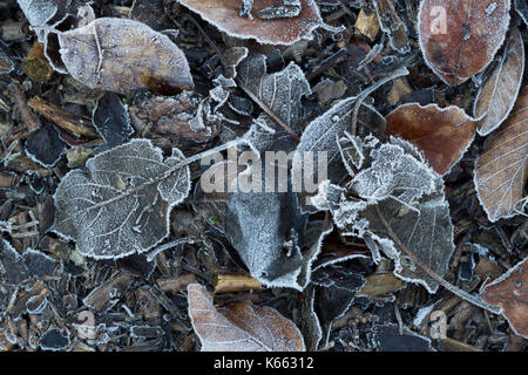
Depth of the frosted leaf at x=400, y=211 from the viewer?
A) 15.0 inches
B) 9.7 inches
A
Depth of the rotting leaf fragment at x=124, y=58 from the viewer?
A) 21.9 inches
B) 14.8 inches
B
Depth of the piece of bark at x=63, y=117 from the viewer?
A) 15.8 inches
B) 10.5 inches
A
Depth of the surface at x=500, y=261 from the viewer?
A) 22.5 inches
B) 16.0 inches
B
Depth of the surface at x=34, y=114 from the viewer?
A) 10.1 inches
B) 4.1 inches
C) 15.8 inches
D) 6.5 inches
C
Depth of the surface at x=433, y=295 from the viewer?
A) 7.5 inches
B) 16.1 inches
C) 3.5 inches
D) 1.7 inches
B
